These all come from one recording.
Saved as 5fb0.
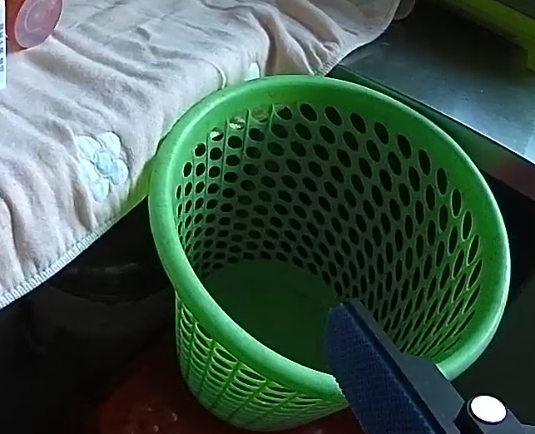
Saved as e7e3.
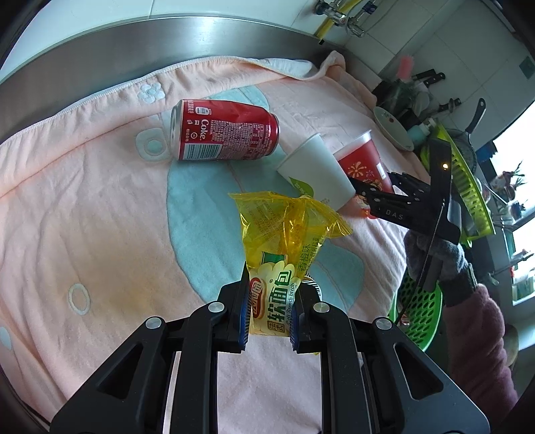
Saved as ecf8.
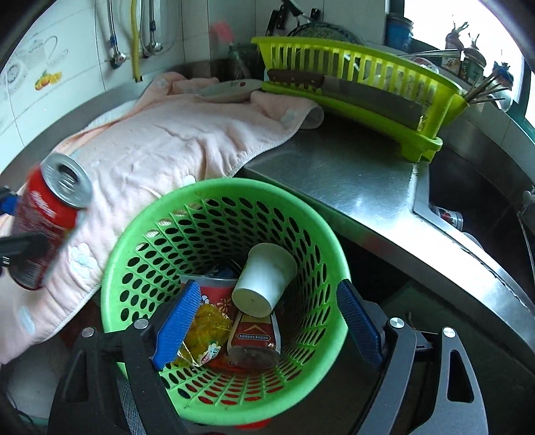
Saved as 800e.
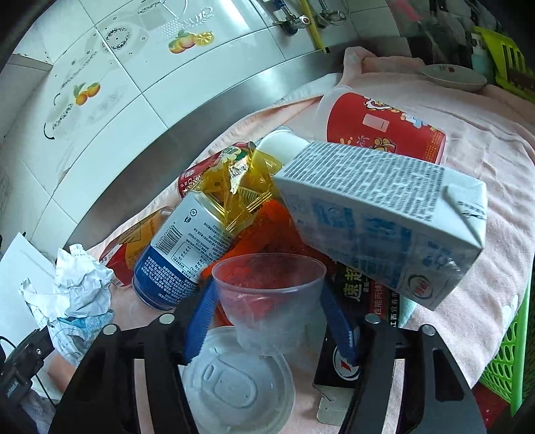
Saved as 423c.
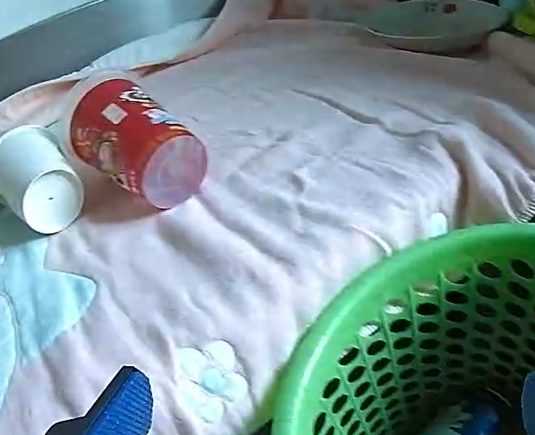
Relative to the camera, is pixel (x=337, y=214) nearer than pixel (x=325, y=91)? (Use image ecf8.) yes
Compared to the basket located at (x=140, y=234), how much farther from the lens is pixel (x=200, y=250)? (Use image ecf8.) I'd say 4.2 inches.
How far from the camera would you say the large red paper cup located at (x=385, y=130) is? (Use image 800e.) Somewhere near 5.3 inches.
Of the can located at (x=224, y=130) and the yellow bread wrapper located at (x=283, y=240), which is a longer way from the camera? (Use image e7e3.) The can is deeper.
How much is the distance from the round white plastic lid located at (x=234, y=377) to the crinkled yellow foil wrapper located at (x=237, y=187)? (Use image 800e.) It comes to 5.7 inches.
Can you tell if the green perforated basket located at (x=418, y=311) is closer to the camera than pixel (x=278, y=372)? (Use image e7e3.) no
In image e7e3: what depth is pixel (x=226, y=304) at That's 3.1 inches.
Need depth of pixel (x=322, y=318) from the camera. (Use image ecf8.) Roughly 7.6 inches.
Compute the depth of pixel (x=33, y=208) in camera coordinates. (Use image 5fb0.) The depth is 10.2 inches.
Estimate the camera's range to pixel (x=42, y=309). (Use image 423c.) Its depth is about 11.4 inches.
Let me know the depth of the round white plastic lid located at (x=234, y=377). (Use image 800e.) Somewhere near 4.7 inches.
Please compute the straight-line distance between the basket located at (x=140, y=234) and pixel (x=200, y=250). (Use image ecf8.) About 4.7 inches.
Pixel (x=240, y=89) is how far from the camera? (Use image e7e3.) It's roughly 12.3 inches from the lens.
